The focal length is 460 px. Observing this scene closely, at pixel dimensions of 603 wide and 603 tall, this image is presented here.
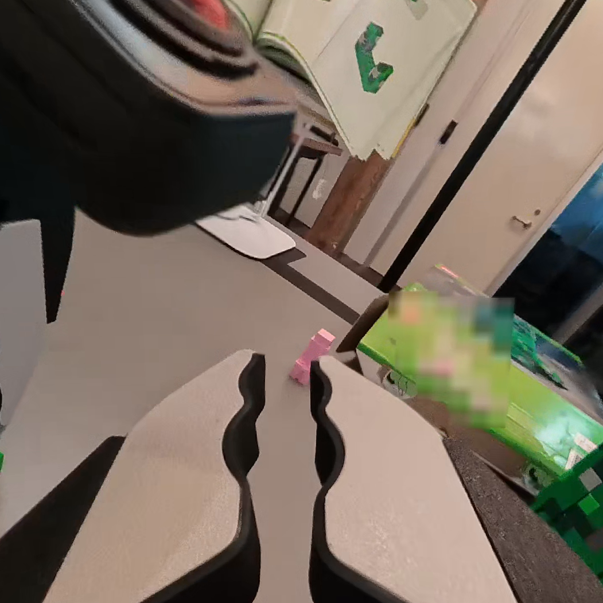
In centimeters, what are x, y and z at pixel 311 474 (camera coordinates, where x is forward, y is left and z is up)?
(26.4, -0.5, -10.6)

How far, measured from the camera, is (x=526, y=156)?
3606 millimetres

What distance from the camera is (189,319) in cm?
35.3

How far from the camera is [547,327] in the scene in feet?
12.483

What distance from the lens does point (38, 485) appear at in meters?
0.174

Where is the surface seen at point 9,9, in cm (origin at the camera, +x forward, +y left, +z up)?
(6.1, 3.4, 3.3)

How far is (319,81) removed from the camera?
50.5 cm

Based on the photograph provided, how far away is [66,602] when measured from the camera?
55 mm

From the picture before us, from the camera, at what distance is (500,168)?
3673 mm

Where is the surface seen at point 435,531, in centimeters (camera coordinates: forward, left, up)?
(6.9, -2.2, -3.7)

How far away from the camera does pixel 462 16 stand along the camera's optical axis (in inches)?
22.88

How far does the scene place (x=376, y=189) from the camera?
9.136 feet
